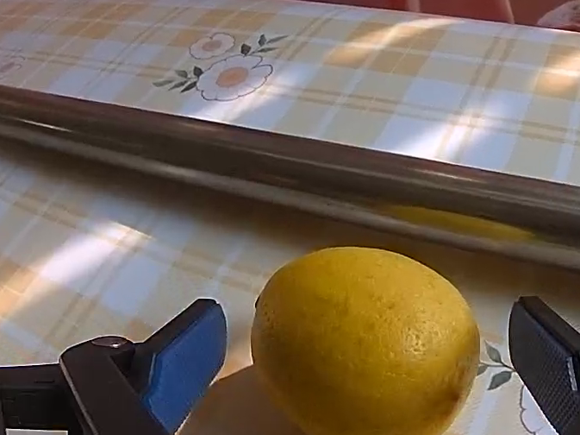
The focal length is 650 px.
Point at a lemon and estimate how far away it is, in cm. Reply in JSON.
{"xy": [368, 348], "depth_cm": 14.9}
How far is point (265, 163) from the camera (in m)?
0.236
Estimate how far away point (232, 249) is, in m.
0.239
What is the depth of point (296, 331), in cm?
15.8
